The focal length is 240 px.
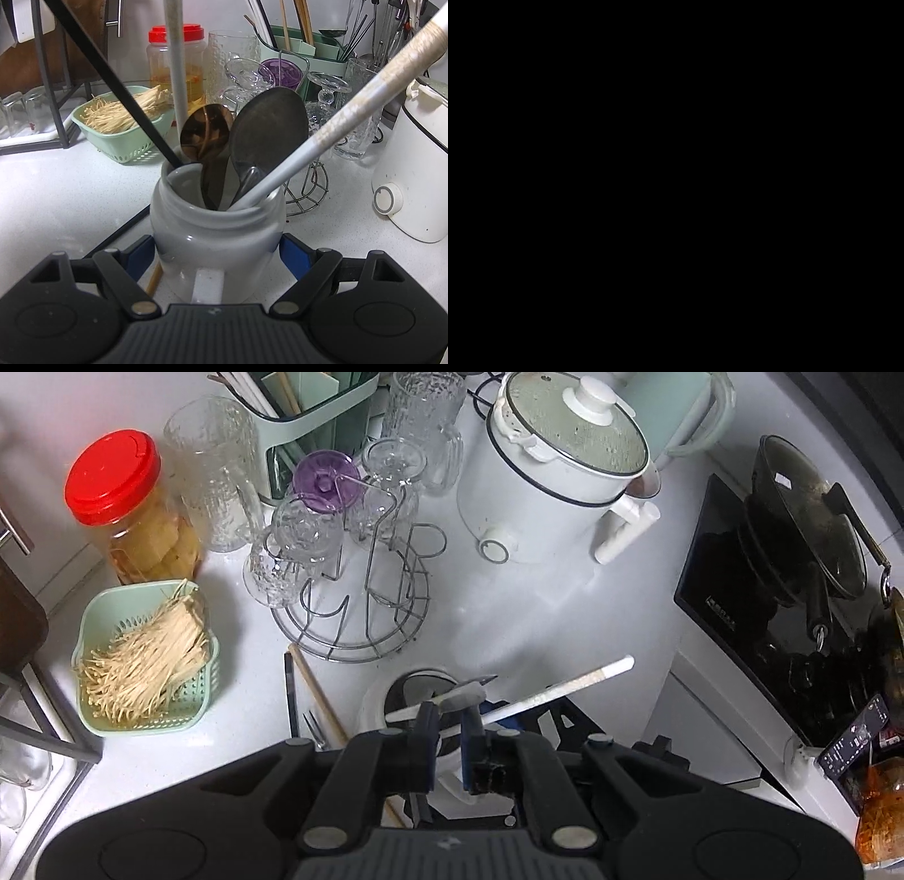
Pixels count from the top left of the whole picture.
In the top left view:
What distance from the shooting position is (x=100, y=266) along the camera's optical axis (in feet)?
0.226

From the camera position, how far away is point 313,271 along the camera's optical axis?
72 millimetres

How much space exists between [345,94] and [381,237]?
7.28 inches

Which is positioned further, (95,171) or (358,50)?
(358,50)

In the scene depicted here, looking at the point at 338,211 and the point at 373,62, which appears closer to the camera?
the point at 338,211

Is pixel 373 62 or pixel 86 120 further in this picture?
pixel 373 62

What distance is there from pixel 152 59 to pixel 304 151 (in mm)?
346

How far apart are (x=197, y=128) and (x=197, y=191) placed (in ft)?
0.101

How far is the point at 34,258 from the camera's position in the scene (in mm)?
188

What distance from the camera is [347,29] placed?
33.5 cm

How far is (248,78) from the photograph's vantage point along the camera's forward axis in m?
0.253

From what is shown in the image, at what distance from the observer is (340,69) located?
0.331 m

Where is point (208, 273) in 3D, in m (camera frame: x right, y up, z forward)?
(-0.006, -0.039, 0.098)

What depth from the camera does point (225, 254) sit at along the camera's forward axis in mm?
99

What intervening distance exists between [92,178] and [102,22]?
10.20 inches

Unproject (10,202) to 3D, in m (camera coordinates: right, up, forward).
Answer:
(-0.296, -0.031, 0.236)

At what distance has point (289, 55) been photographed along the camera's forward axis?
1.030 ft
